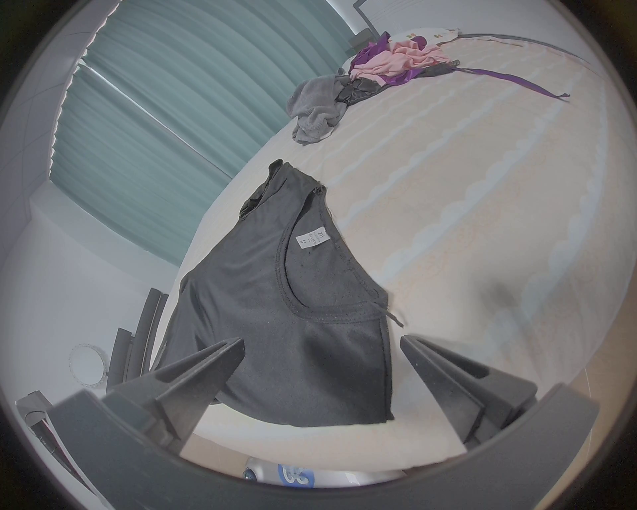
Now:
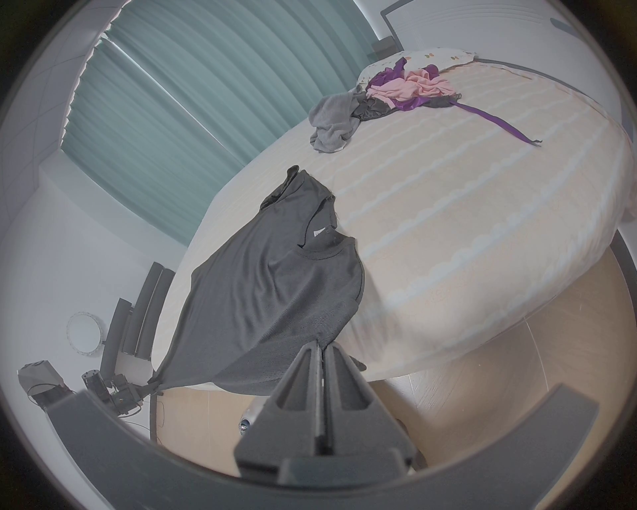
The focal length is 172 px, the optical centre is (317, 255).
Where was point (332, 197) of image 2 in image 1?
[323, 189]
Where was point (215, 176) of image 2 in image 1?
[204, 194]
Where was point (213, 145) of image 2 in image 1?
[198, 161]
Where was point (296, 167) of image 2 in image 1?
[279, 162]
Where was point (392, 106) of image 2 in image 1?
[382, 82]
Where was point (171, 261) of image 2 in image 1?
[166, 285]
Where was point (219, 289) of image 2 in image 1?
[195, 325]
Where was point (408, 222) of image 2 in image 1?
[455, 207]
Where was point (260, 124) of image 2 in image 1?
[243, 135]
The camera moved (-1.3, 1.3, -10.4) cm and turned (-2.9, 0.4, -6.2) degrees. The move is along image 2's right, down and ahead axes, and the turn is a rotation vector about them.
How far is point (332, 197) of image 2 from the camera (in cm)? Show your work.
In image 1: (323, 189)
Lens distortion: small
Corrected for the turn = (323, 189) rotated by (2.9, -0.4, 6.2) degrees = (330, 180)
Disparity in y = 180 - 197 = -17 px
Pixels from centre = 180 - 255 = -75 px
Depth = (focal length * move down - pixels from centre * move ahead) / disparity = (172 * 1.3 - (-75) * (-10.4)) / (-17) = (223.6 - 780) / (-17) = -556.4 / (-17) = 32.7 cm
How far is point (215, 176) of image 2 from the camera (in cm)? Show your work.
In image 1: (204, 194)
Lens distortion: too large to triangulate
Depth: about 158.4 cm
